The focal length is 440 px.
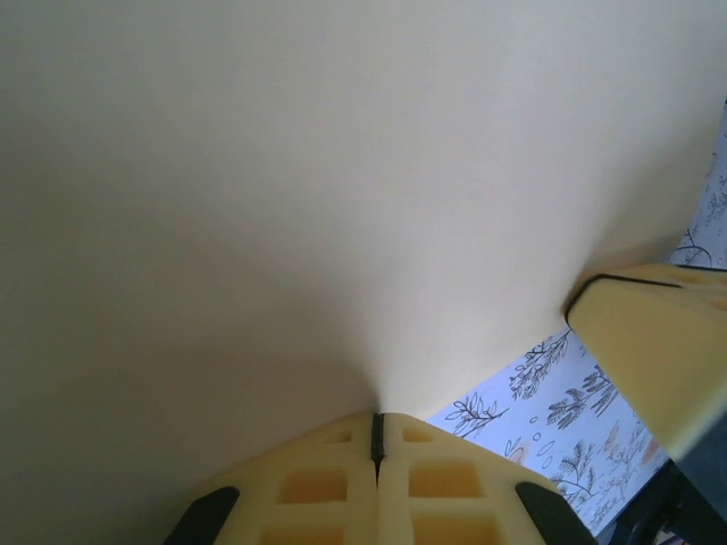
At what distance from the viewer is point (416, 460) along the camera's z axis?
7.1 centimetres

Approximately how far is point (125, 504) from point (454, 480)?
5.1cm

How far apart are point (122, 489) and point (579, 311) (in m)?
0.107

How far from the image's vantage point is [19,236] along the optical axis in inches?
1.81

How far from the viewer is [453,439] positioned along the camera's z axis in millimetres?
77

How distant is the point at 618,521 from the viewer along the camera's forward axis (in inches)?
12.29

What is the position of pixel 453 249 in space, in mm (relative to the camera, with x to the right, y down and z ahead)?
(17, -5, 90)

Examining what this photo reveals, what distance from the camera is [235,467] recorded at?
76mm

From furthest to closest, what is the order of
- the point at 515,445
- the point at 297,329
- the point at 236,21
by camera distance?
the point at 515,445 → the point at 297,329 → the point at 236,21

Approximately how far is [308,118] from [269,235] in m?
0.017

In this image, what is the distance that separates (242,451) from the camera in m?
0.076

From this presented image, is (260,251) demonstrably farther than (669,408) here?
No

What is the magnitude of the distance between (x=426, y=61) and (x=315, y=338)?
4.8 centimetres

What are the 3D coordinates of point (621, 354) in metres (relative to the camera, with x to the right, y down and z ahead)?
(0.061, 0.020, 0.106)

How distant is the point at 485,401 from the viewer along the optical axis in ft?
0.401

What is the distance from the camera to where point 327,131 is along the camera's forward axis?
63 millimetres

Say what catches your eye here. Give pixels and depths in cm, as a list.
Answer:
- sheet (341, 204): 6.9 cm

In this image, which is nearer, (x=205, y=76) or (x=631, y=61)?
(x=205, y=76)
